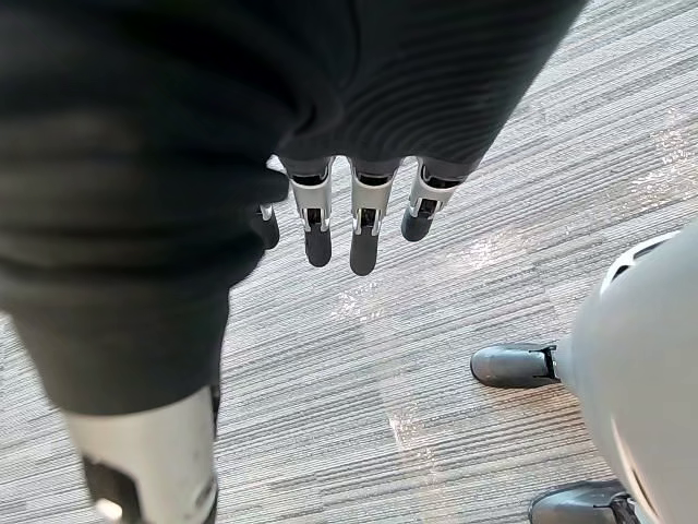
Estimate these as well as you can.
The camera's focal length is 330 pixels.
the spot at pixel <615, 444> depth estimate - 146 millimeters
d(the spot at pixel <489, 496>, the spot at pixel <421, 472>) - 101 millimeters
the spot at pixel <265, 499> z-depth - 607 millimeters
